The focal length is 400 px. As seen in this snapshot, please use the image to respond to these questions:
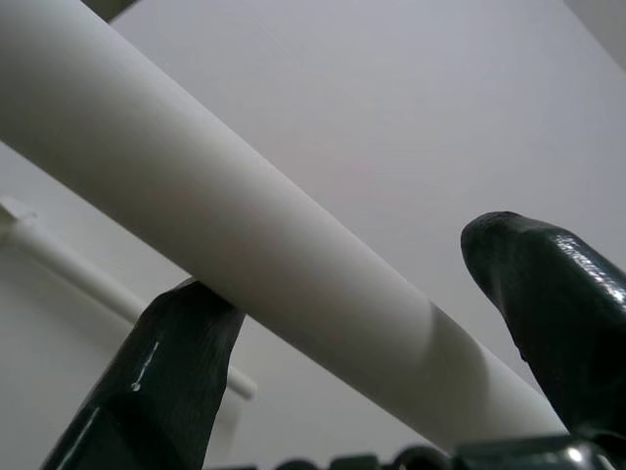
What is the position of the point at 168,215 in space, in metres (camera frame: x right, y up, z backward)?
(-0.025, 0.003, -0.069)

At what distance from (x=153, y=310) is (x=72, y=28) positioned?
0.162 ft

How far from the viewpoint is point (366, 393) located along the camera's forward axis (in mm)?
87

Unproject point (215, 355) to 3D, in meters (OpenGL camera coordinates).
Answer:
(-0.018, -0.023, -0.073)

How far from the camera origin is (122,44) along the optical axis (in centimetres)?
6.8

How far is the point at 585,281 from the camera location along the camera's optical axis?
0.063 metres

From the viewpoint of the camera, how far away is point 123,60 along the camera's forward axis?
67 mm

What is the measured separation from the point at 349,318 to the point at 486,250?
0.033m

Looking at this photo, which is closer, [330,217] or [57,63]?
[57,63]

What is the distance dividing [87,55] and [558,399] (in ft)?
0.324

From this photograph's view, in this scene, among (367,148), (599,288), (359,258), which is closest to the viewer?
(599,288)

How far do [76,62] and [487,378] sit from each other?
104 millimetres

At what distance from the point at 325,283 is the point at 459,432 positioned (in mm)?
48

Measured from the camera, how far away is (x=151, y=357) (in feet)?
0.207

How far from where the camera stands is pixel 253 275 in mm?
73

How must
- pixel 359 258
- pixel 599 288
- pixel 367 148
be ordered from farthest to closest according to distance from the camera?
pixel 367 148
pixel 359 258
pixel 599 288

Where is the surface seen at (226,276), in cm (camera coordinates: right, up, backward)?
(-1.6, -0.9, -7.3)

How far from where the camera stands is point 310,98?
1.636 feet

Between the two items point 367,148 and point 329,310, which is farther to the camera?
point 367,148

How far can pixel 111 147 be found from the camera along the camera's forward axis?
0.213ft

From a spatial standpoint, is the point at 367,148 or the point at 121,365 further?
the point at 367,148

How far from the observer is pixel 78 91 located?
63 millimetres

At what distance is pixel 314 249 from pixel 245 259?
0.013 m
